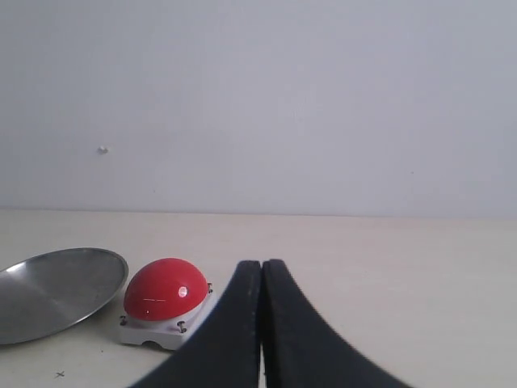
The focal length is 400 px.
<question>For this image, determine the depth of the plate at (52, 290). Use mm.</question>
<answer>I'd say 534 millimeters.</answer>
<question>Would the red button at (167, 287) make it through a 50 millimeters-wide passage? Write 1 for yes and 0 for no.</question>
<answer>0</answer>
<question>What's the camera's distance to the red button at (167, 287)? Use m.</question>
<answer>About 0.422 meters.</answer>
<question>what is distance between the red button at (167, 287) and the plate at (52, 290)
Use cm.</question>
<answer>21.2 centimeters</answer>
